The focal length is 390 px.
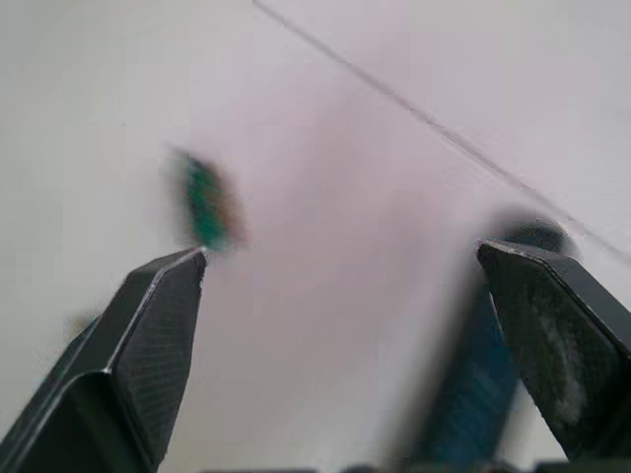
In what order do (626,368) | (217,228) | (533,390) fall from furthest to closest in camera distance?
1. (217,228)
2. (533,390)
3. (626,368)

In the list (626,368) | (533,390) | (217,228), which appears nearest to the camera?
(626,368)

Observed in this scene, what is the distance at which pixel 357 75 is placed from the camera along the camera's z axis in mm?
223

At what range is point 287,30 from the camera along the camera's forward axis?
0.232m

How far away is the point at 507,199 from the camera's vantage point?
195 mm

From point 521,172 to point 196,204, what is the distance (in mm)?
167

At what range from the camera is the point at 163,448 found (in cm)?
7.2

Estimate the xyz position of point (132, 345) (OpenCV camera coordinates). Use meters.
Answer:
(-0.029, 0.018, 0.062)

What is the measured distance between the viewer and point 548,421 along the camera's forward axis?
0.239 ft

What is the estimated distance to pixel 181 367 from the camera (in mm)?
81

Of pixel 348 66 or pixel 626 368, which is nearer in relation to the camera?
pixel 626 368

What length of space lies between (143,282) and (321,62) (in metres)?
0.191

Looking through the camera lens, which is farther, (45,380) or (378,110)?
(378,110)

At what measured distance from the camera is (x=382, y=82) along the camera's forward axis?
0.726ft

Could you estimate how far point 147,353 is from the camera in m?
0.066

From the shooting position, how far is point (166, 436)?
0.073 m

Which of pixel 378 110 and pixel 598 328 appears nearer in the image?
pixel 598 328

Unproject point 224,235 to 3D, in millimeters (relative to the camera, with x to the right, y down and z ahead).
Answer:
(-42, 0, 184)

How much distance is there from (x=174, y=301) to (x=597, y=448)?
0.257ft

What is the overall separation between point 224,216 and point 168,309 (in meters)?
0.117

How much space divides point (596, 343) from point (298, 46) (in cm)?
21.8

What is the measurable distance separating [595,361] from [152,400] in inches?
2.90

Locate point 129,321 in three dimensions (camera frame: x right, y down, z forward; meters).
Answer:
(-0.030, 0.014, 0.064)
